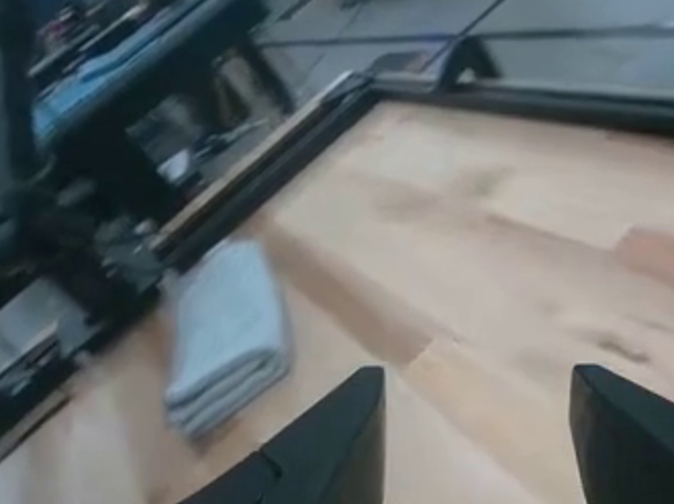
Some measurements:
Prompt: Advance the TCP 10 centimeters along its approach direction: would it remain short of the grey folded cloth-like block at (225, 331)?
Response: Yes.

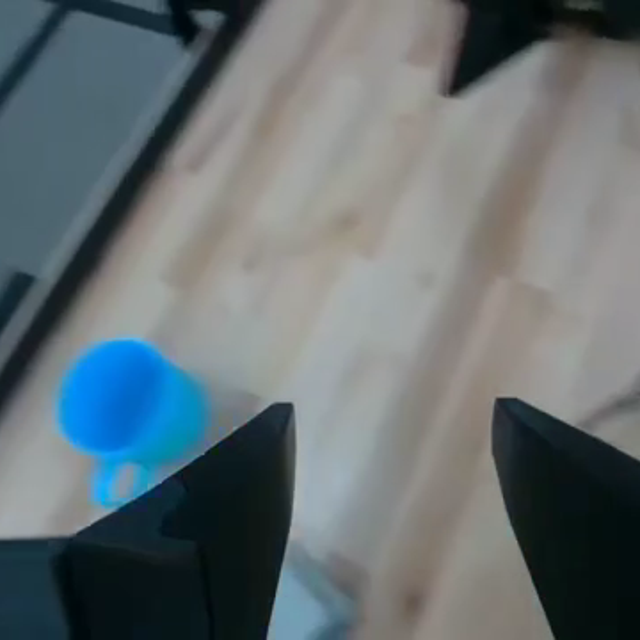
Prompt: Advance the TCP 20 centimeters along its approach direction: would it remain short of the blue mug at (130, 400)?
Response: Yes.

